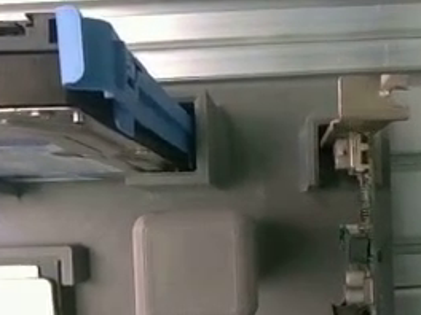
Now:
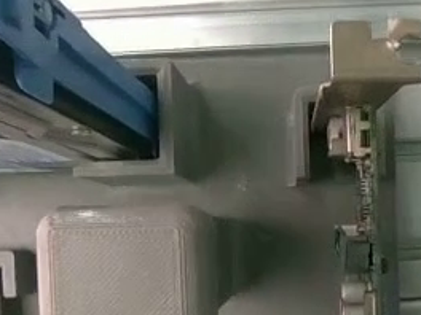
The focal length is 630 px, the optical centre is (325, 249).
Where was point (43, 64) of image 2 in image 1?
[131, 109]
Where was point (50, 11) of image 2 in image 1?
[134, 69]
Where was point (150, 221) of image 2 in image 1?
[214, 223]
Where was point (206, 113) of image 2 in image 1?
[231, 131]
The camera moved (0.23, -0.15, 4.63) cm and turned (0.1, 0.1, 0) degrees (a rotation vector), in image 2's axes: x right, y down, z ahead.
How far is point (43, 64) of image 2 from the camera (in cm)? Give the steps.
In image 1: (131, 109)
Lens distortion: small
Without the rotation = (131, 109) rotated by (-0.1, -0.1, 0) degrees = (130, 110)
Parallax in x = 130 - 43 = 87 px
Pixels from centre = 130 - 325 = -195 px
Depth = (focal length × move right - pixels from centre × move ahead) / parallax = (630 × 0.23 - (-195) × 4.63) / 87 = (144.9 - (-902.85)) / 87 = 1047.75 / 87 = 12.0 cm
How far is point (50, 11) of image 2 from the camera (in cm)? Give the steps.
In image 1: (134, 69)
Lens distortion: small
Without the rotation = (134, 69) rotated by (-0.1, -0.1, 0) degrees = (133, 70)
Parallax in x = 133 - 50 = 83 px
Pixels from centre = 133 - 325 = -192 px
Depth = (focal length × move right - pixels from centre × move ahead) / parallax = (630 × 0.23 - (-192) × 4.63) / 83 = (144.9 - (-888.96)) / 83 = 1033.86 / 83 = 12.5 cm
